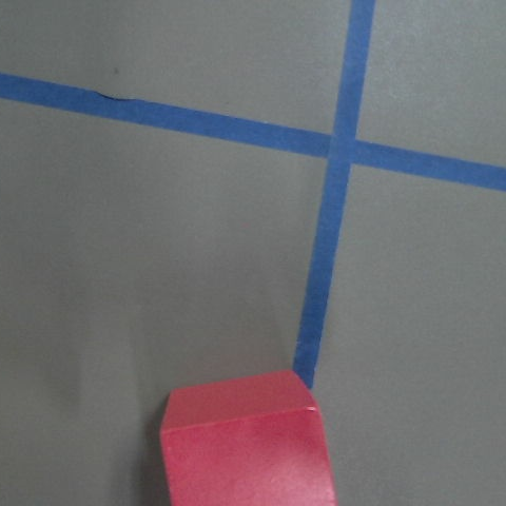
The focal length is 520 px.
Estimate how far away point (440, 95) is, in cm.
21.9
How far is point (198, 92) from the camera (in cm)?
21.3
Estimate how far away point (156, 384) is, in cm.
21.0
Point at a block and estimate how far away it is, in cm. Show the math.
Pixel: (245, 438)
Edges: (164, 462), (324, 435)
Span in pixels = sqrt((324 - 164)**2 + (462 - 435)**2) = 162 px
True span ~ 5.0 cm
Distance = focal length * true span / span in pixels = 520 * 5.0 / 162 = 16.0 cm
